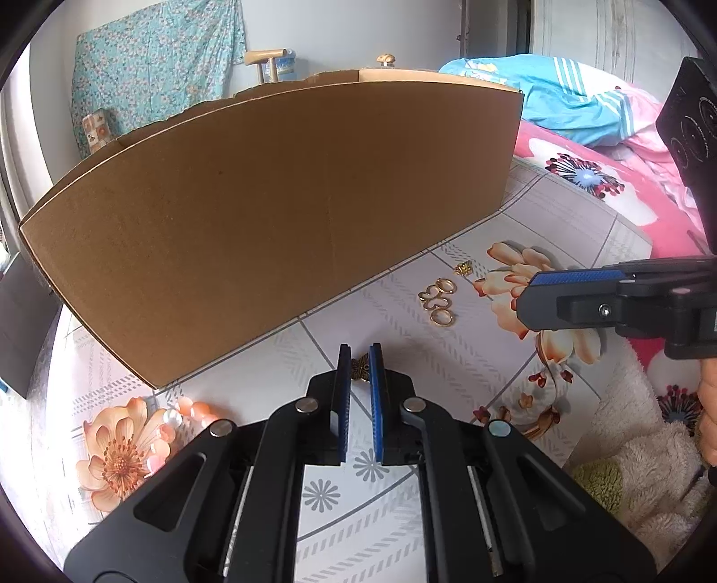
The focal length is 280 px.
**Farther one, the flowered tablecloth at column 402, row 341 or the small gold ornament at column 463, row 268?
a) the small gold ornament
b) the flowered tablecloth**
a

**Work out how far the cardboard box at column 268, row 202 is from the camera's viewpoint.
a) 15.7 centimetres
b) 9.7 centimetres**
b

**Need depth of point column 482, row 336 from the camera.
a) 13.8 centimetres
b) 7.7 centimetres**
a

**Is the small bronze-coloured butterfly charm at column 360, row 367 nearer to the point the photo was taken from than point column 527, row 114?
a) Yes
b) No**
a

**Who is nearer to the camera, point column 331, row 231 or point column 243, row 199?
a) point column 331, row 231
b) point column 243, row 199**
b

**Point column 354, row 75 is it farther from camera than point column 334, row 406?
a) No
b) Yes**
b

**From the camera, how far is point column 369, row 92?
a) 8.8 centimetres
b) 13.4 centimetres
c) 20.2 centimetres**
a

**The small gold ornament at column 463, row 268 from the flowered tablecloth at column 402, row 341, distance?
a) 3.7 centimetres
b) 13.5 centimetres
c) 7.1 centimetres
d) 1.9 centimetres**
c

